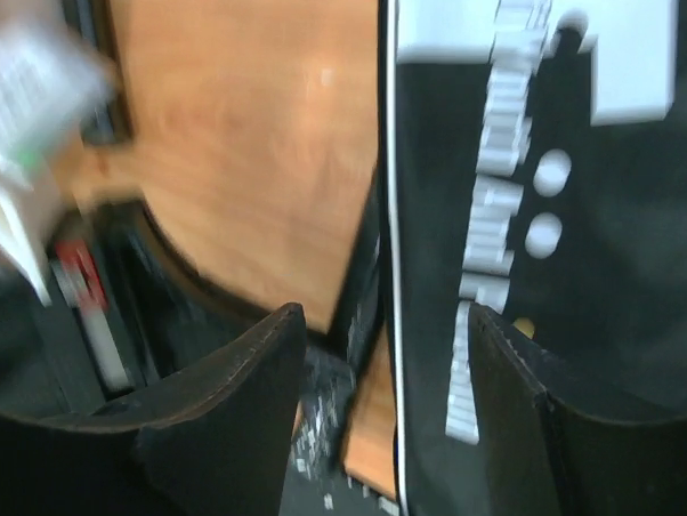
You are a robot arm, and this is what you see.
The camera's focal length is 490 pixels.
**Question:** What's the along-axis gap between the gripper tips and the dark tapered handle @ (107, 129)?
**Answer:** 19.1cm

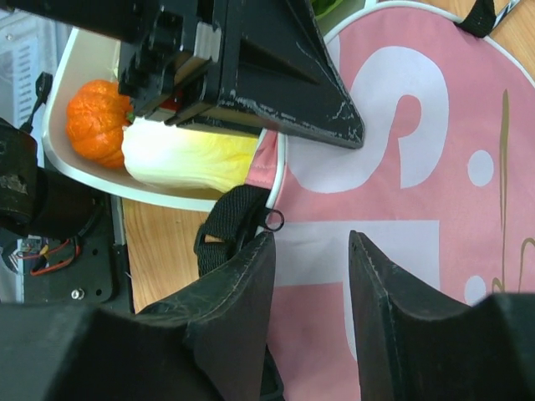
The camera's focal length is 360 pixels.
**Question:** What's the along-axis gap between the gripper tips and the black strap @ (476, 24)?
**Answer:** 13.2cm

